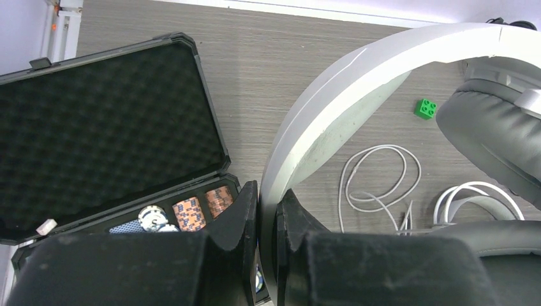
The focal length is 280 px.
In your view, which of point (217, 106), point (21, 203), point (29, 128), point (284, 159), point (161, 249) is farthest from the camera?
point (217, 106)

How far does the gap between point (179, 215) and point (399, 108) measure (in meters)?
0.479

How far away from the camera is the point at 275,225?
11.1 centimetres

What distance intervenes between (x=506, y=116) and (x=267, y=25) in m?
0.521

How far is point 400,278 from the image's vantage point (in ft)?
0.100

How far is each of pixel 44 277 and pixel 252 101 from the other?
514 mm

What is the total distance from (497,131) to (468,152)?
2.0 cm

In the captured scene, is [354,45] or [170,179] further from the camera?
[354,45]

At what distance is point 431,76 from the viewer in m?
0.603

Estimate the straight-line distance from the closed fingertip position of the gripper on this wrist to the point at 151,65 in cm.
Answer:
28.1

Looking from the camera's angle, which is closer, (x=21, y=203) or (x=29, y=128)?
(x=29, y=128)

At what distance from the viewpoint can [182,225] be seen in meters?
0.411

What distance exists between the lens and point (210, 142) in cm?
43.1

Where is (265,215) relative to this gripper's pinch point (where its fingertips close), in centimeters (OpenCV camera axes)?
(0.1, 0.7, -3.6)

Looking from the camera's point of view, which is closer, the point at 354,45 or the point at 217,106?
the point at 217,106

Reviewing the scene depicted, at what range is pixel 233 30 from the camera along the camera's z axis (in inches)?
21.66

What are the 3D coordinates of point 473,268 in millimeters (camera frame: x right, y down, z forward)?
(23, 13, 31)

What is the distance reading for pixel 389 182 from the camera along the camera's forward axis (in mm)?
545

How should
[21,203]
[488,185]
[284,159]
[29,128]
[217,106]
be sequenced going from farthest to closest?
[488,185] > [217,106] > [21,203] > [29,128] > [284,159]

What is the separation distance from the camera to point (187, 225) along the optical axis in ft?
1.345

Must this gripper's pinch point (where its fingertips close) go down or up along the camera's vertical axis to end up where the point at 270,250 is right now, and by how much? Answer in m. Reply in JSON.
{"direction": "down", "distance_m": 0.023}

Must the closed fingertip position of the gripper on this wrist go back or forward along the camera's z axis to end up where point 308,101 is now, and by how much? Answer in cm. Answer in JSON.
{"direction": "back", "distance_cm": 4.2}

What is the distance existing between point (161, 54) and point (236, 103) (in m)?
0.198

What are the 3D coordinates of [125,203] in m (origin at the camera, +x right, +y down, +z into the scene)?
(-0.217, 0.073, 0.411)

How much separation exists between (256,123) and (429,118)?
0.363m

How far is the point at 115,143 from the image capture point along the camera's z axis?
38.5 cm

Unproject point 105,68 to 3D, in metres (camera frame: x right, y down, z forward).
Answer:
(-0.200, -0.105, 0.331)
